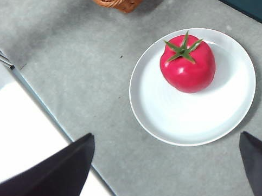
Q: How far must the jaws travel forward to reach the level of the plate at [168, 115]?
A) 21.4 cm
B) 13.8 cm
A: A)
Q: Please estimate how far the tomato at [188, 63] lies ahead of the gripper tips along its pointing axis.
A) 19.7 cm
B) 9.6 cm
A: A)
Q: Checking alignment with the tomato at [188, 63]: does the arm go left or right?
A) right
B) left
A: A)
